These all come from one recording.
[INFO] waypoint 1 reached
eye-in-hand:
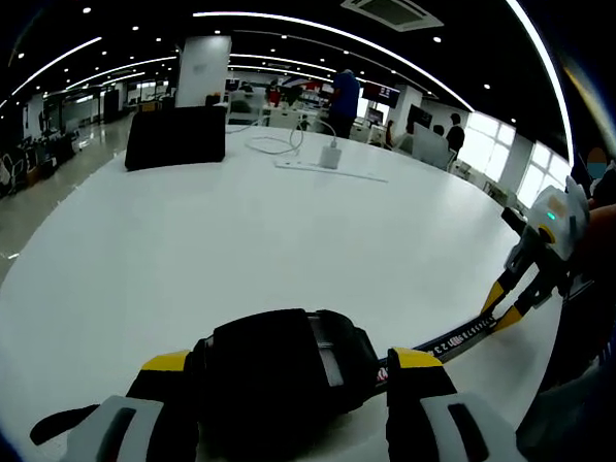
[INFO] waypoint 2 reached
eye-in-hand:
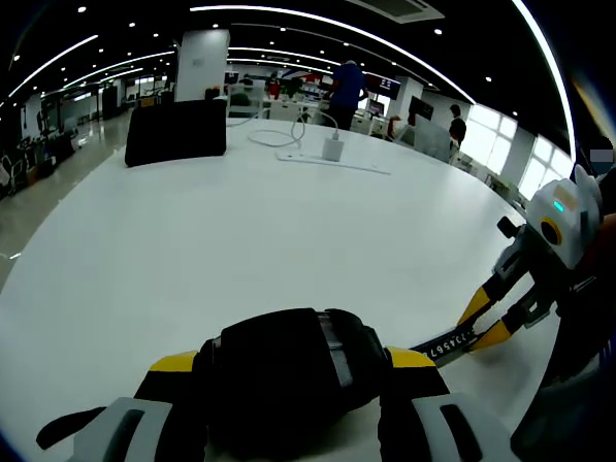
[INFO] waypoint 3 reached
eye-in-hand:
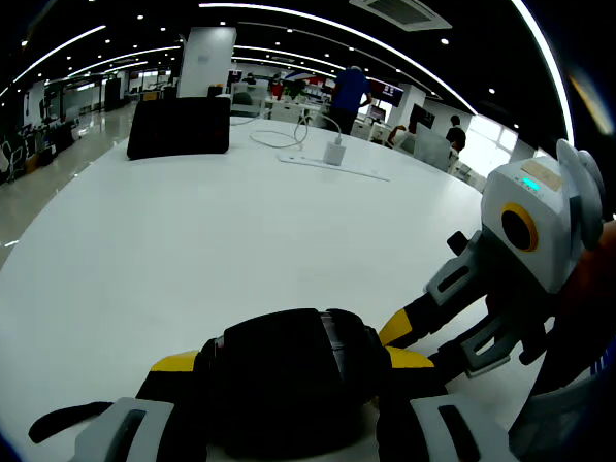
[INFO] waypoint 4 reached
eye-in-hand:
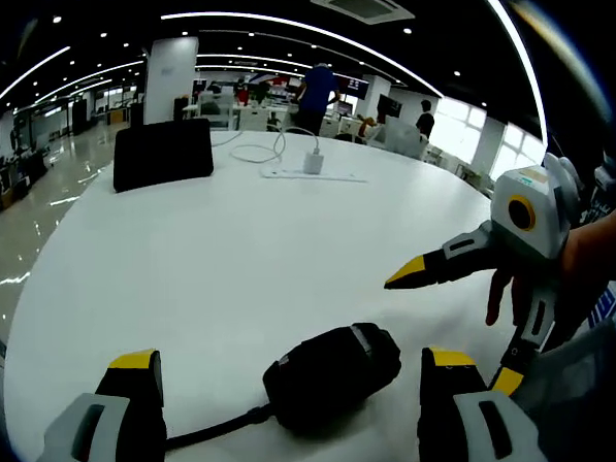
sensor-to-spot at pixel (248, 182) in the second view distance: 337 mm
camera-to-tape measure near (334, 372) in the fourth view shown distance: 91 mm
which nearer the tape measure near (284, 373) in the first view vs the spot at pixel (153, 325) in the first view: the tape measure near (284, 373) in the first view
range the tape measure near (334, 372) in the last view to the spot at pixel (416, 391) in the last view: 133 mm
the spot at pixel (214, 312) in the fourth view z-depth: 184 mm
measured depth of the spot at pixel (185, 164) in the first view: 392 mm
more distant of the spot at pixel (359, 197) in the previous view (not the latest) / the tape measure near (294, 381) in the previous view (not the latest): the spot at pixel (359, 197) in the previous view (not the latest)
